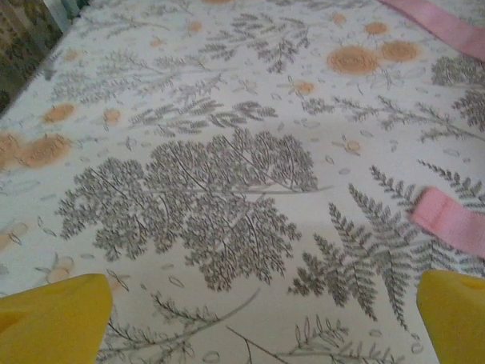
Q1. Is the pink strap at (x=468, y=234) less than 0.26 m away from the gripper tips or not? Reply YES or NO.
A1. YES

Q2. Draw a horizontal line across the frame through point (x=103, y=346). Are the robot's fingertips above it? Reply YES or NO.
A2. YES

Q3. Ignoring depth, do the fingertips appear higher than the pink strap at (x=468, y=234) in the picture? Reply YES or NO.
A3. NO

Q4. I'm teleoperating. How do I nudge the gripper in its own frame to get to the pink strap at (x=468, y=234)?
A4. right 0.104 m, down 0.025 m, forward 0.058 m

